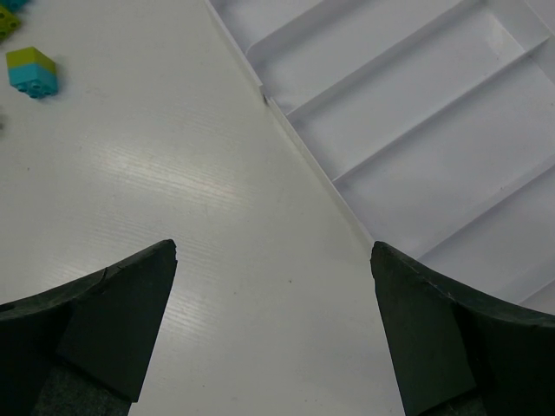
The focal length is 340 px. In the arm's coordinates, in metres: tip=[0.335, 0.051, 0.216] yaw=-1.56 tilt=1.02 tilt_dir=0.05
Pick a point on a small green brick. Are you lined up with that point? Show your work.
Small green brick: at (29, 55)
Where the gripper would land if it went straight down: (294, 252)
Error right in the image ≈ -0.283 m
Error up in the image ≈ 0.210 m
Image right, in the arm's axes = (cos(yaw), sin(yaw)) = (cos(-1.56), sin(-1.56)) = (0.011, -1.000)
Image up, in the arm's axes = (-sin(yaw), cos(yaw)) = (1.000, 0.011)
Move = error right × image right + error up × image up = -0.283 × (0.011, -1.000) + 0.210 × (1.000, 0.011) = (0.207, 0.285) m
Target = tip + move = (0.335, 0.051) + (0.207, 0.285) = (0.542, 0.336) m
Distance to move = √(0.207² + 0.285²) = 0.352 m
Lined up (within 0.02 m)? 0.352 ≥ 0.02, so no
